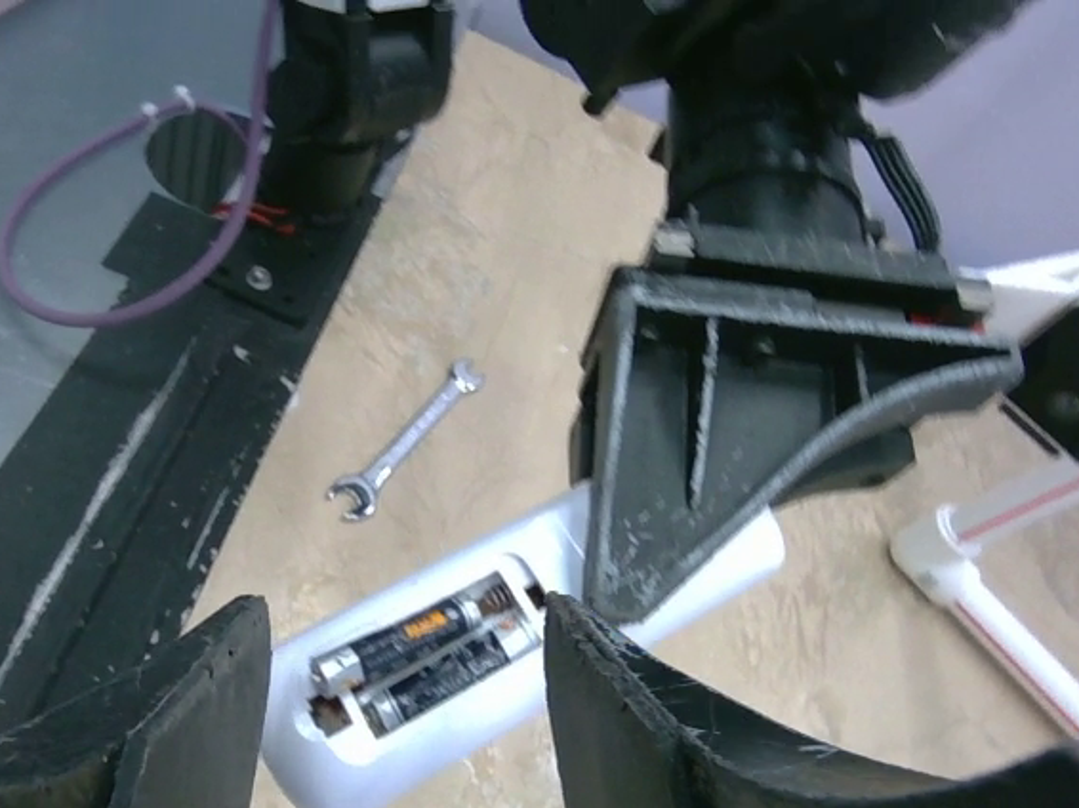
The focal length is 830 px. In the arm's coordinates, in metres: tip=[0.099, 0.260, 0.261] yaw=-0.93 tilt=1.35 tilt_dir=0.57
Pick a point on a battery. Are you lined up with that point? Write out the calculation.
Battery: pixel (393, 704)
Going straight down, the gripper lands at: (346, 683)
Error right in the image: about 0.012 m
Error up in the image: about -0.004 m
Image right, in the arm's axes = (cos(yaw), sin(yaw)) = (cos(-0.93), sin(-0.93)) = (0.598, -0.802)
Image up, in the arm's axes = (-sin(yaw), cos(yaw)) = (0.802, 0.598)
Move = error right * image right + error up * image up = 0.012 * (0.598, -0.802) + (-0.004) * (0.802, 0.598) = (0.004, -0.012) m
New position = tip + move = (0.099, 0.260) + (0.004, -0.012) = (0.103, 0.248) m
Distance to move = sqrt(0.004^2 + (-0.012)^2) = 0.013 m
Lined up (within 0.02 m)? 0.013 < 0.02, so yes
